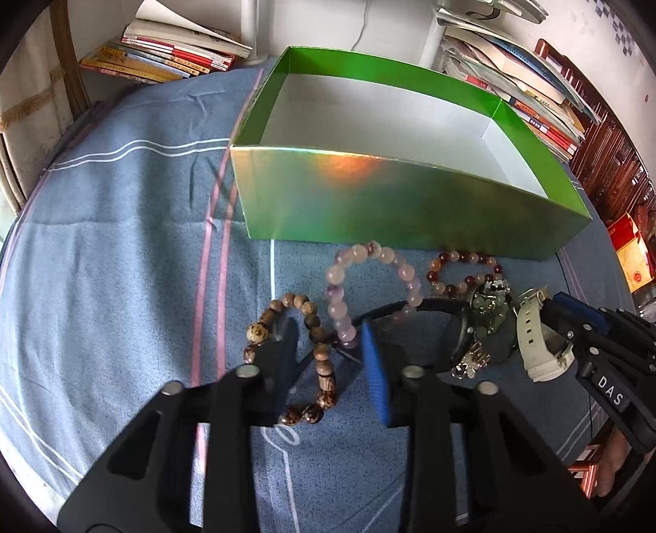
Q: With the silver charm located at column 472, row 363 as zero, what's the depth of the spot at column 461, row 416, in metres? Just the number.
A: -0.060
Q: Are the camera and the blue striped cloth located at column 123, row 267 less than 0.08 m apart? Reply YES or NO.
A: NO.
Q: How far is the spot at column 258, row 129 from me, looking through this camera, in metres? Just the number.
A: 0.138
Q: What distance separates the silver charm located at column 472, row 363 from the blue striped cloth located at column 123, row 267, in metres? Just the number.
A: 0.237
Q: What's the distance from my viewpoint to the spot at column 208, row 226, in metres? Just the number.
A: 0.161
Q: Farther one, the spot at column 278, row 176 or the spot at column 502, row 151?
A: spot at column 502, row 151
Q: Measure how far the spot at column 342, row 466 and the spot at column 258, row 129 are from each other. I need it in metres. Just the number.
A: 0.200
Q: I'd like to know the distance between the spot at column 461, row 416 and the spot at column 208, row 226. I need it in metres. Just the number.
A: 0.177
